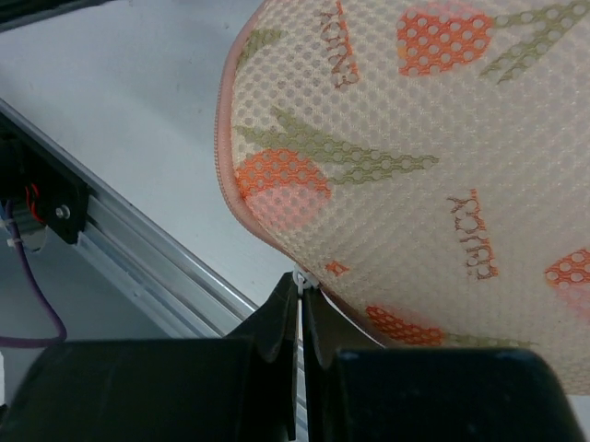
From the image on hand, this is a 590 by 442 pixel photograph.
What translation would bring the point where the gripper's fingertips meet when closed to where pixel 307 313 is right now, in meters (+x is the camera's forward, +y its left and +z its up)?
(-0.051, -0.004, -0.005)

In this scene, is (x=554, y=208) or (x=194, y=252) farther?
(x=194, y=252)

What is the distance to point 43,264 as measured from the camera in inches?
16.35

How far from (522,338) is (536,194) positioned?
0.045 meters

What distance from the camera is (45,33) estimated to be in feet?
0.990

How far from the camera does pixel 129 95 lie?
0.274 metres

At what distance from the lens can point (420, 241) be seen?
110mm

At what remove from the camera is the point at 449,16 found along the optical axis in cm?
9.8

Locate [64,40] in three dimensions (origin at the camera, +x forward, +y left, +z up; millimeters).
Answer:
(293, 191, 156)

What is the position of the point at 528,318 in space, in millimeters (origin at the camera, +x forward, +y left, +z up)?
(107, -69, -26)

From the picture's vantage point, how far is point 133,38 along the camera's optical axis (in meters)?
0.255

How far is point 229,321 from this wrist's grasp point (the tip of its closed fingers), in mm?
158

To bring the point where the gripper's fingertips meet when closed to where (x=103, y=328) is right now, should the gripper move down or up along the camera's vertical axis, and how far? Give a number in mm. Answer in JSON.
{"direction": "down", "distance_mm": 87}

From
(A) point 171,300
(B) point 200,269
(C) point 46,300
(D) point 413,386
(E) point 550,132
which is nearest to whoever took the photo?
(D) point 413,386

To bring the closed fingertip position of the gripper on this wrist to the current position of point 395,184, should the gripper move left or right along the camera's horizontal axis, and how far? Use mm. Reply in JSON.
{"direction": "right", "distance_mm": 31}

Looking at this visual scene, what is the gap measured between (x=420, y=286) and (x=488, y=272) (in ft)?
0.066

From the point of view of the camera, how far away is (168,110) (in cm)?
25.9

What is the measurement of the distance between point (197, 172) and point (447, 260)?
0.199m

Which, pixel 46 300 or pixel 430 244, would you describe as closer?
pixel 430 244

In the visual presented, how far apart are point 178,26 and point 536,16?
0.214 meters

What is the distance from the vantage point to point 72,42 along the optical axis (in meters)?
0.288

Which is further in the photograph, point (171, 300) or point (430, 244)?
point (171, 300)

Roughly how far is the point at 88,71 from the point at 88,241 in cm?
15.8

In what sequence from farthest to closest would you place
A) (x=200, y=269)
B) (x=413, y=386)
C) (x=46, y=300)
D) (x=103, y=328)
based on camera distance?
(x=46, y=300), (x=103, y=328), (x=200, y=269), (x=413, y=386)

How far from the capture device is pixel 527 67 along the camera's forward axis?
3.65 inches

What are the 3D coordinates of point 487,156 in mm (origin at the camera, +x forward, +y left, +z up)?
(99, -52, 21)
